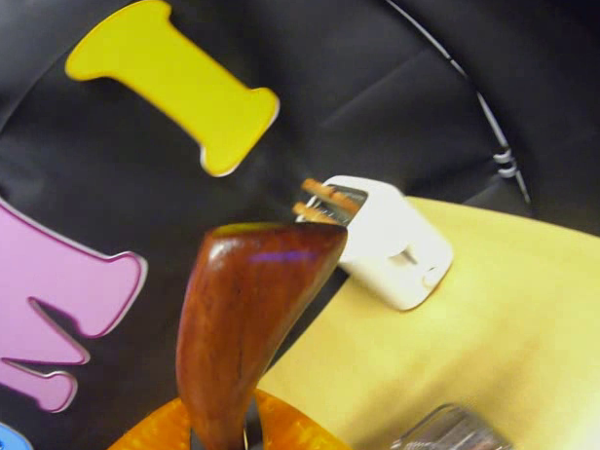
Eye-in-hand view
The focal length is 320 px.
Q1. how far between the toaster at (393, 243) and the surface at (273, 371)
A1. 41.3 centimetres.

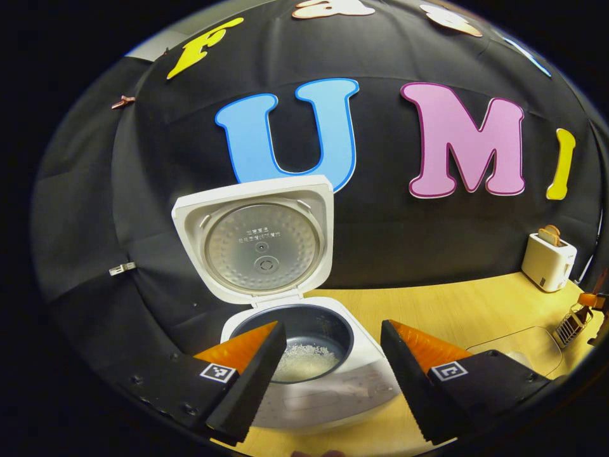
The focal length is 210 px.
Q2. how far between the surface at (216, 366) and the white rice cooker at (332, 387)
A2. 20.8 centimetres.

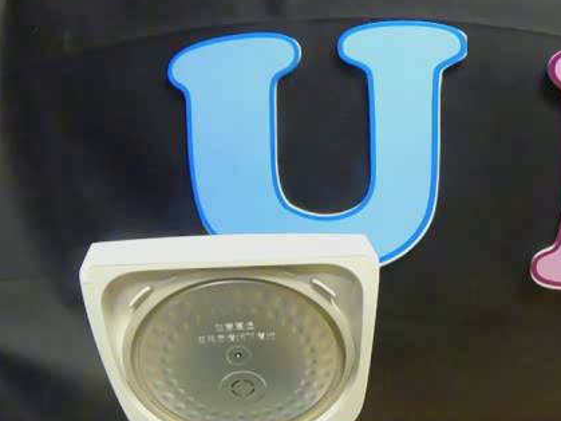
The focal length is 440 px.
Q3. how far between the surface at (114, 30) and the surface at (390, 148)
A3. 42.2 centimetres.

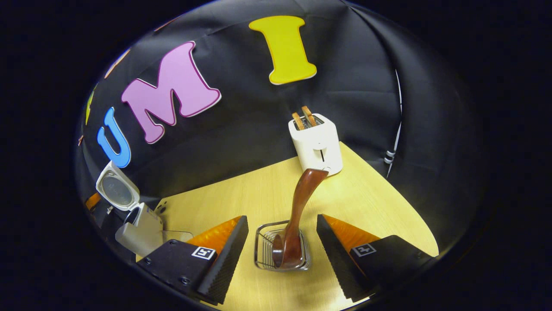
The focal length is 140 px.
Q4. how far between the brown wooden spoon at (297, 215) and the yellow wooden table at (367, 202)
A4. 21.7 centimetres.

